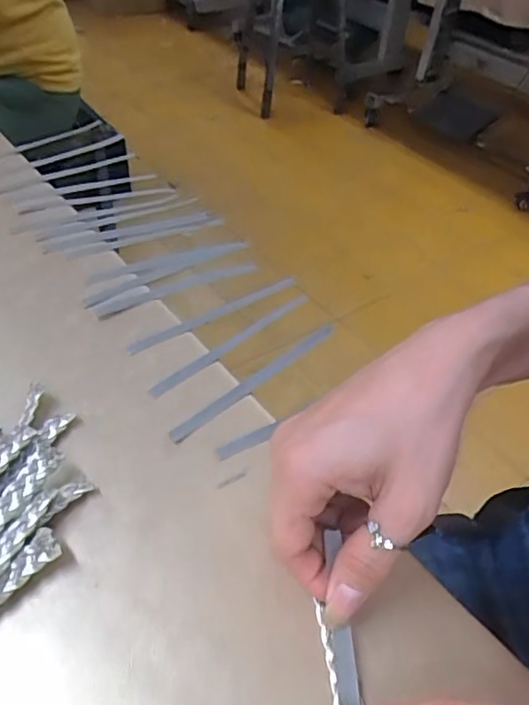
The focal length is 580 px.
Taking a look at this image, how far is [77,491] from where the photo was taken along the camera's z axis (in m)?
0.288

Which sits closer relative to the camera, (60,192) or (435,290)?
(60,192)

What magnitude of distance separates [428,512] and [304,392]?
1.187 meters

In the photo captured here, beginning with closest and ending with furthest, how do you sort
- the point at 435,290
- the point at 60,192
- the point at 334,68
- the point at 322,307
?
the point at 60,192, the point at 322,307, the point at 435,290, the point at 334,68

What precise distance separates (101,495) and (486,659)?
19.4cm

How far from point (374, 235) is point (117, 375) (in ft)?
5.334

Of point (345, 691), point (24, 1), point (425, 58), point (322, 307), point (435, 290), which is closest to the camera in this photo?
point (345, 691)

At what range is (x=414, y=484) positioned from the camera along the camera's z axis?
0.766 ft

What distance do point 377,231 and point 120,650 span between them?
1.767 meters

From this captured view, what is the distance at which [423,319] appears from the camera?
169.9 centimetres

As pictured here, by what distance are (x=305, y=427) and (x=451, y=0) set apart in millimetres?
2375

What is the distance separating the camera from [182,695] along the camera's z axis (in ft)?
0.756

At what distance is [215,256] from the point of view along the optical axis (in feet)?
1.484

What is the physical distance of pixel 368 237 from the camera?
1848 millimetres

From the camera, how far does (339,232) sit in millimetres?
1826

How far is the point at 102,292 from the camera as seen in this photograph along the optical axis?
40.2cm

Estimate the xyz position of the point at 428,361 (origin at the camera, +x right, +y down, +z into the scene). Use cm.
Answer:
(7.0, 0.4, 25.1)

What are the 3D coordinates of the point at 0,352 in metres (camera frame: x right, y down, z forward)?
(-0.162, 0.000, 0.355)

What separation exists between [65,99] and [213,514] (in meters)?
0.933

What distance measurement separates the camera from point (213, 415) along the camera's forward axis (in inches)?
13.19

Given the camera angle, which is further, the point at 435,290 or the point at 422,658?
the point at 435,290

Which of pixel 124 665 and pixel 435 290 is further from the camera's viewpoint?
pixel 435 290

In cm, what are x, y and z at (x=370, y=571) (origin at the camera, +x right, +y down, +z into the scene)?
(4.3, 8.9, 23.3)
